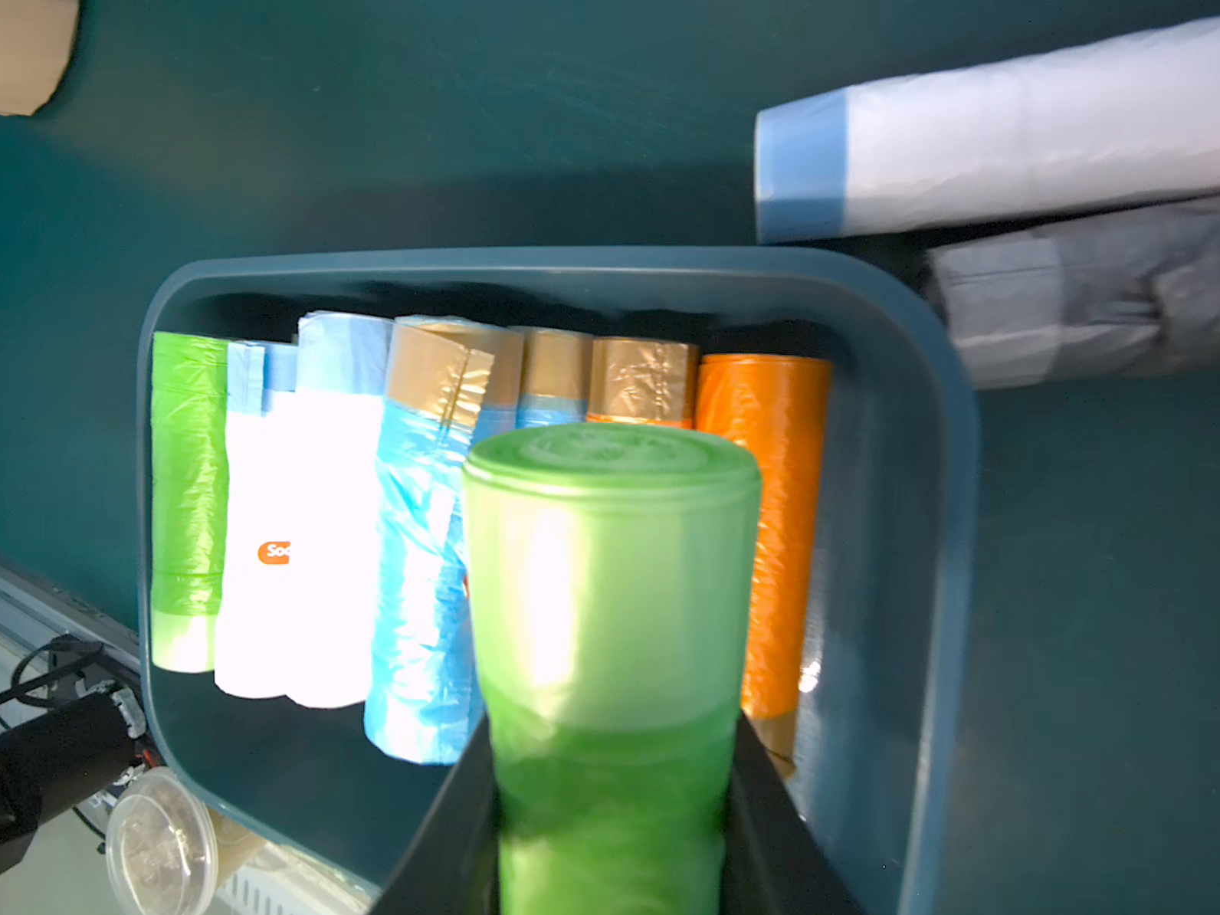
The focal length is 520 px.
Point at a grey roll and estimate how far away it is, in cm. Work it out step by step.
Location: (1123, 293)
Endpoints: (1120, 211), (1151, 374)
Size in the image = √((1151 − 1120)² + (374 − 211)²) = 166 px
True size ≈ 4.6 cm
Distance from the camera = focal length × true size ÷ size in the image = 520 × 4.6 ÷ 166 = 14.4 cm
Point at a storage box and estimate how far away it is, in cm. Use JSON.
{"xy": [939, 477], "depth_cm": 14.3}
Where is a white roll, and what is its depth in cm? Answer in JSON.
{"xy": [1044, 151], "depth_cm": 15.6}
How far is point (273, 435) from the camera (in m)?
0.216
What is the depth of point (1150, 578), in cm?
18.1
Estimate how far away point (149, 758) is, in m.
0.366
